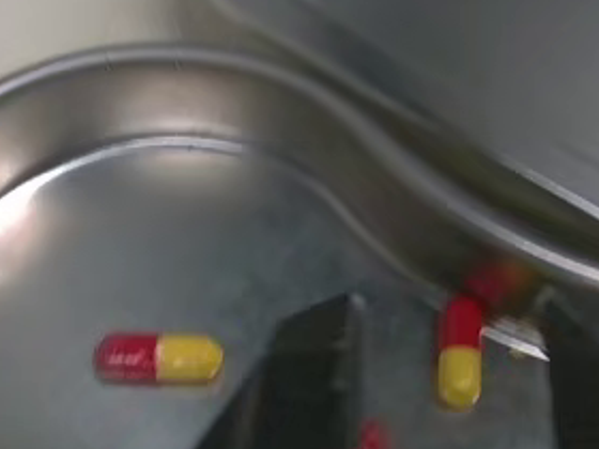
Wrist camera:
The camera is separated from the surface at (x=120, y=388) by 5.7 inches.
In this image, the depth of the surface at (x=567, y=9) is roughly 7.4 inches.
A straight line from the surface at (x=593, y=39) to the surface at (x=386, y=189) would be 2.8 inches long.
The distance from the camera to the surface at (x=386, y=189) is 5.9 inches.
